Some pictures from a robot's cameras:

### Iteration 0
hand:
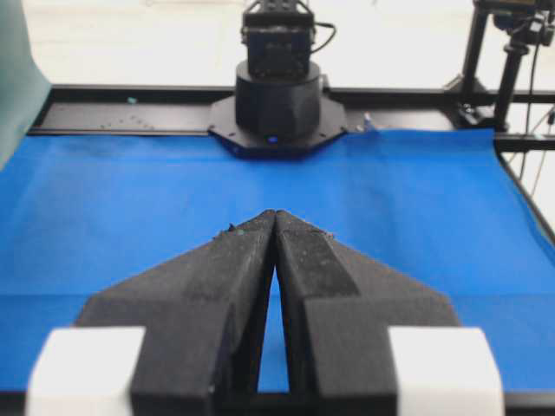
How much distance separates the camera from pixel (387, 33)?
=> 3.12 m
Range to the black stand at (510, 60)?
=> 0.83 m

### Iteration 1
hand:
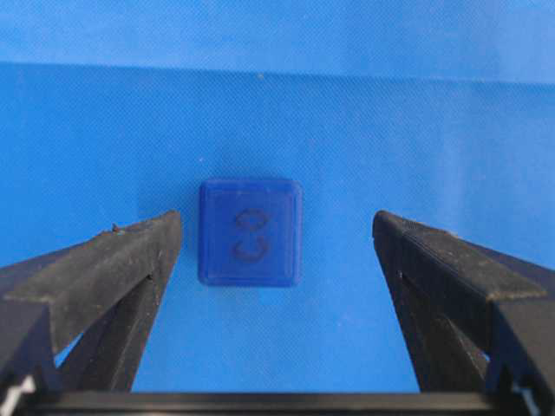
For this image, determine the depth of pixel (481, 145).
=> 0.25 m
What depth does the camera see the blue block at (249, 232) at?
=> 0.20 m

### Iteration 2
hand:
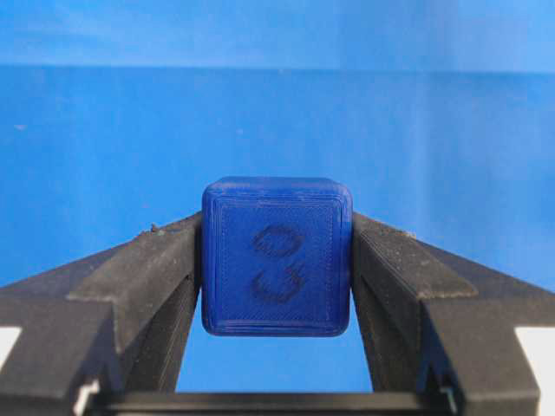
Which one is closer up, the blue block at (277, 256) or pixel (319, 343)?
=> the blue block at (277, 256)

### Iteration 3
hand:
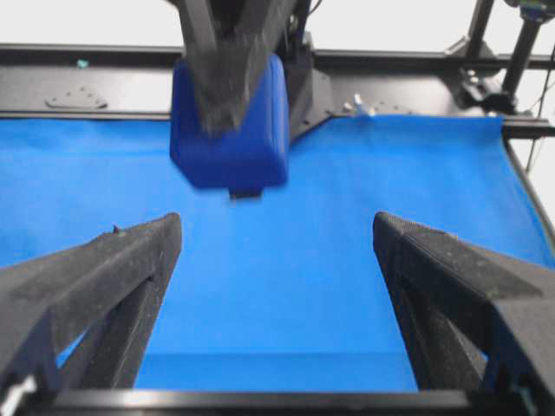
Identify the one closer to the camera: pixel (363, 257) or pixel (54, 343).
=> pixel (54, 343)

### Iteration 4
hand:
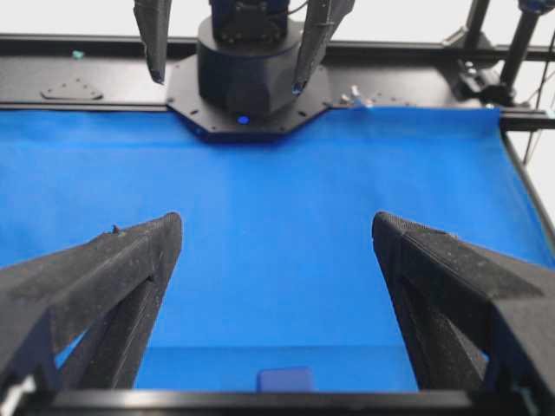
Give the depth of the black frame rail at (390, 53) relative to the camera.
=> 0.81 m
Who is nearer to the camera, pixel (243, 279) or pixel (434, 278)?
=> pixel (434, 278)
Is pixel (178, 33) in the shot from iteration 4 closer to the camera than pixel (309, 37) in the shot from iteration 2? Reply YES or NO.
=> NO
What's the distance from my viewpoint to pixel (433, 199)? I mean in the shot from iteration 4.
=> 0.59 m
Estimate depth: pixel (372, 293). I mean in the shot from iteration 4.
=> 0.50 m
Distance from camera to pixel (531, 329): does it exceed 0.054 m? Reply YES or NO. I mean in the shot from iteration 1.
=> YES
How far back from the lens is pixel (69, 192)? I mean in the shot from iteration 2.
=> 0.35 m
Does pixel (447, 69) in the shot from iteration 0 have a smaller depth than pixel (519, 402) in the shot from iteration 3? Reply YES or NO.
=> NO
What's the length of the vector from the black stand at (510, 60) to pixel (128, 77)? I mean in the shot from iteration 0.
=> 2.27 m
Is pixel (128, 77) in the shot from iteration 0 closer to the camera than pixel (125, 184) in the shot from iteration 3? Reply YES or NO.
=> NO
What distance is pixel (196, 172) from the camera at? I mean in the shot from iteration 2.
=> 0.35 m
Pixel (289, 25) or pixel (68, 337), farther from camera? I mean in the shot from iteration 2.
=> pixel (289, 25)
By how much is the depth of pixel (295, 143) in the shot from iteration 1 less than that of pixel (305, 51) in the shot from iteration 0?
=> 0.52 m
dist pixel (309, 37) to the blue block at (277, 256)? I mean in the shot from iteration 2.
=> 0.23 m
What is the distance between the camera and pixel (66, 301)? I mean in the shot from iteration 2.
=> 0.09 m
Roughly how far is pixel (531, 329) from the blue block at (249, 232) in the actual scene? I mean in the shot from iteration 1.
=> 0.12 m
